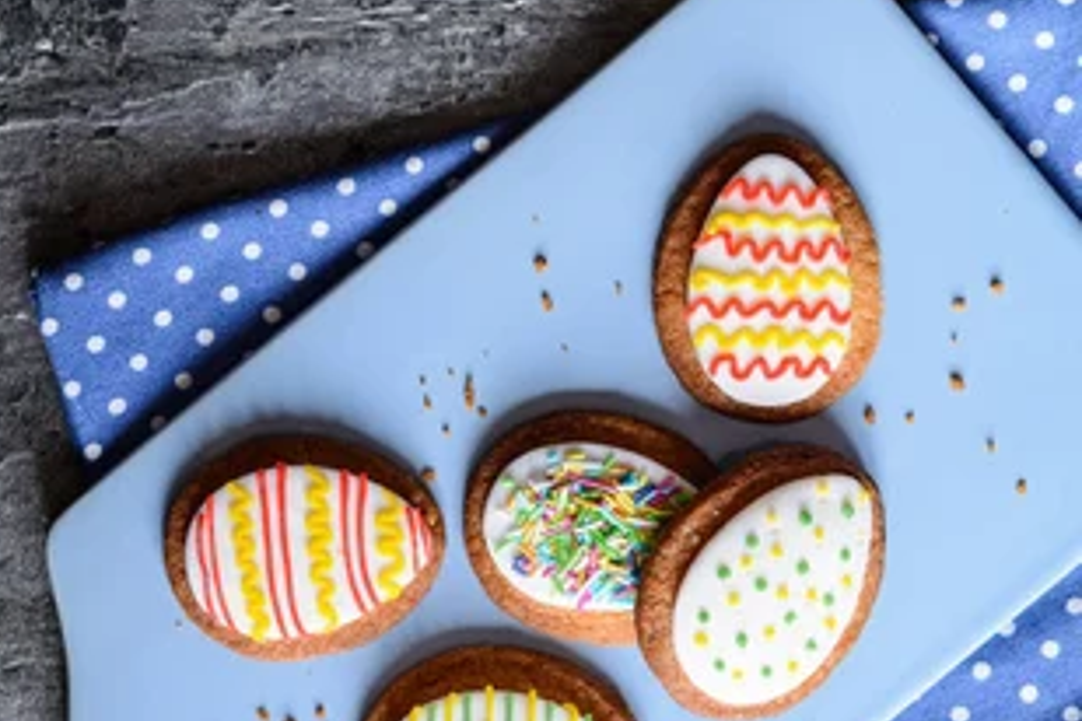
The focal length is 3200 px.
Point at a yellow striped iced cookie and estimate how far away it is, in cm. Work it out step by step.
Pixel: (302, 547)
Edge pixels: (166, 554), (442, 537)
Size in pixels = √((442 − 166)² + (554 − 537)²) = 277 px
Real size ≈ 6.8 cm
Distance from the camera = focal length × real size / size in pixels = 3200 × 6.8 / 277 = 78.6 cm
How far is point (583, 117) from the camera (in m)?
0.793
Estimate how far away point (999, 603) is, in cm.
78.8
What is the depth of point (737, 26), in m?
0.793
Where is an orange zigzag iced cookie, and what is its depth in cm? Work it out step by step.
Pixel: (768, 281)
Edge pixels: (765, 418), (768, 138)
Size in pixels = √((768 − 765)² + (418 − 138)²) = 280 px
Real size ≈ 6.8 cm
Distance from the camera = focal length × real size / size in pixels = 3200 × 6.8 / 280 = 77.7 cm
